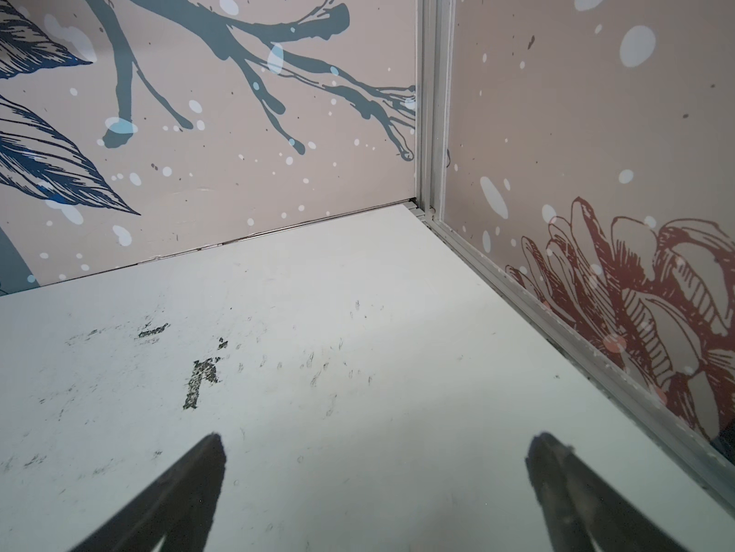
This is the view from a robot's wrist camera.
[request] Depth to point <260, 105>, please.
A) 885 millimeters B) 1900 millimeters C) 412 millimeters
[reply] C
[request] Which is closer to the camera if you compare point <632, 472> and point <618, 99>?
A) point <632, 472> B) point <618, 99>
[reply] A
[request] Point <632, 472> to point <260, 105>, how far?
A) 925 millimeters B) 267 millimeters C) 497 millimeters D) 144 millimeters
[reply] C
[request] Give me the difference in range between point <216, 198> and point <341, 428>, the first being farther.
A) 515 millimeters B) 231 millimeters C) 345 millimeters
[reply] B
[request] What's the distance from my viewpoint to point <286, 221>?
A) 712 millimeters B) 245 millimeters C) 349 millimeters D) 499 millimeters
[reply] D
